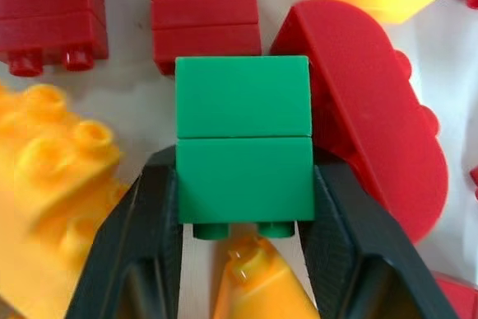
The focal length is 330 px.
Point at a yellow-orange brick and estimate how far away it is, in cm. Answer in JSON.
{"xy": [39, 167], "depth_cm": 7.5}
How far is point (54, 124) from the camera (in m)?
0.09
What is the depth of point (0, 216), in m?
0.07
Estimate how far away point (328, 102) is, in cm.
8.6
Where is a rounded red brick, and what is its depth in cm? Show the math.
Location: (368, 101)
Opposite edges: (311, 0), (426, 235)
Apparent span = sqrt((426 - 311)^2 + (235 - 0)^2) = 262 px
Real span ≈ 6.6 cm
Distance = focal length * real span / apparent span = 330 * 6.6 / 262 = 8.3 cm
